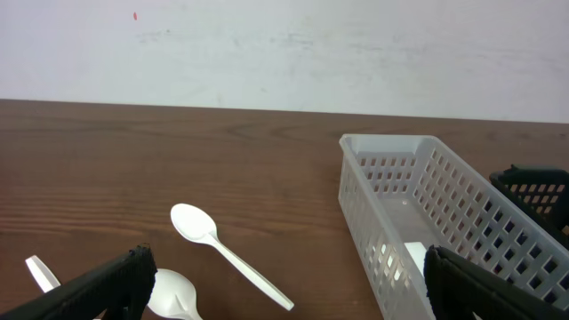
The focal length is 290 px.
- Want the black basket near x=534, y=186 closer to the image centre? Push it from which side, right or left?
- Right.
- Would swinging the camera left bring the white basket near x=415, y=196 closer to the middle of the image?
- No.
- A hand reaching in from which edge of the photo is less likely to knock the white basket near x=415, y=196, left or right?
- Left.
